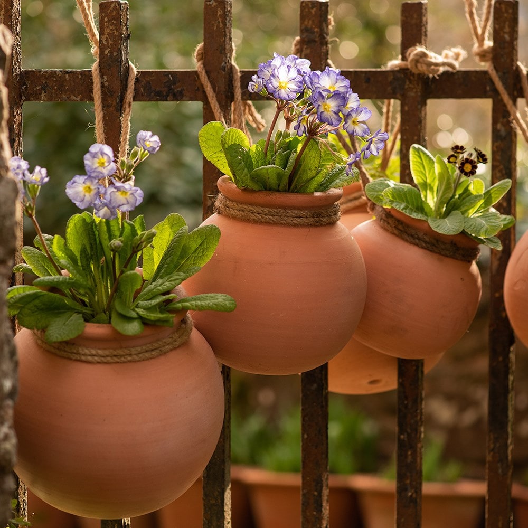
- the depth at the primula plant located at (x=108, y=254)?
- Somewhere near 97.8cm.
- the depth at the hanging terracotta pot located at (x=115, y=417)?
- Somewhere near 93.6cm.
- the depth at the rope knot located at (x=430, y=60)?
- Somewhere near 119.6cm.
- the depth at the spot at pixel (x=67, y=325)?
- Somewhere near 94.2cm.
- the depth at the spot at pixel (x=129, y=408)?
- Somewhere near 94.1cm.
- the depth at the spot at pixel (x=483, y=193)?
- Somewhere near 111.6cm.
